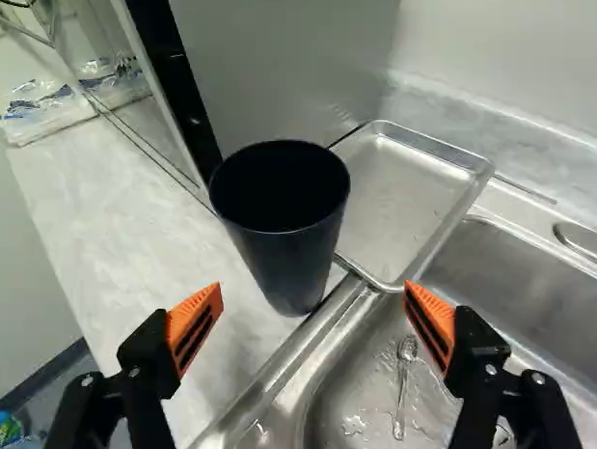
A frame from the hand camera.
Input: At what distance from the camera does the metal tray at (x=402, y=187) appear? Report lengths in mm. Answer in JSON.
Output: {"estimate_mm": 375}
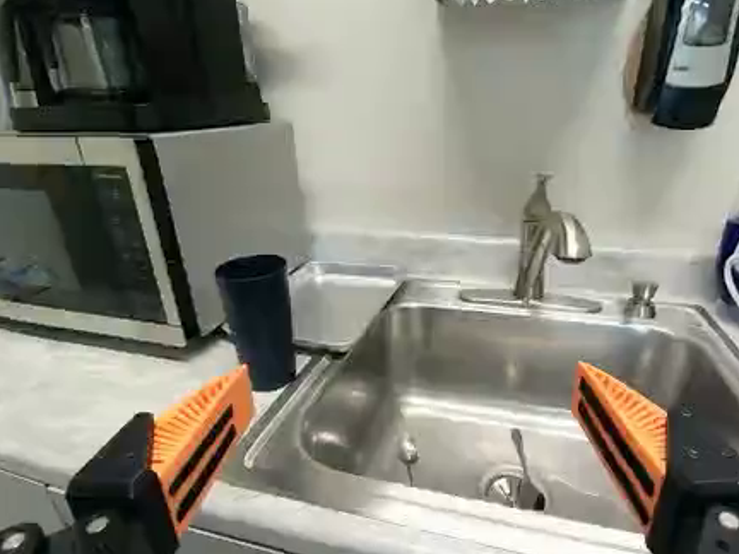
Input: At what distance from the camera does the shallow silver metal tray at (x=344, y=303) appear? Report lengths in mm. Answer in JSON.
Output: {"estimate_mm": 779}
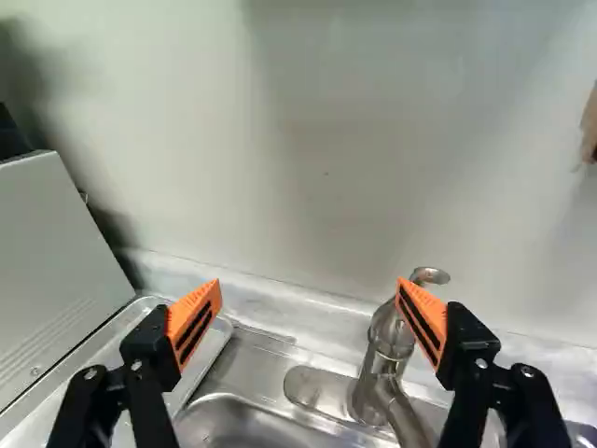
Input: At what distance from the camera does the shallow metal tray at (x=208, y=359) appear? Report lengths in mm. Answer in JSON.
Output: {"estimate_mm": 369}
